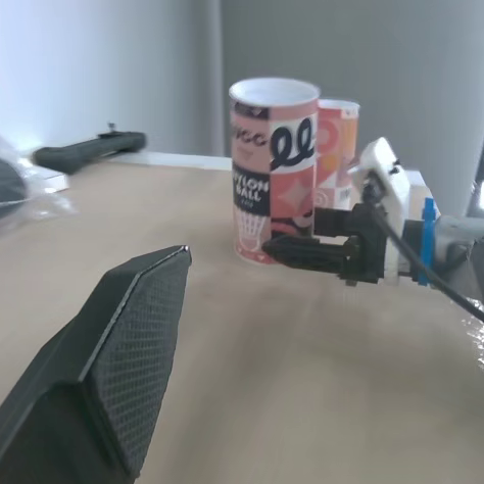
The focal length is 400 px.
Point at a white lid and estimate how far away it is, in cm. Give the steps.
Location: (284, 87)
Edges: (229, 92), (320, 92)
Size in pixels = 320 - 229 = 91 px
Physical size ≈ 7.7 cm
Depth = focal length × physical size / size in pixels = 400 × 7.7 / 91 = 33.8 cm
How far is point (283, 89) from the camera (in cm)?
34.7
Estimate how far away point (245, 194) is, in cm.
36.7
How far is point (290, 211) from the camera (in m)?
0.367
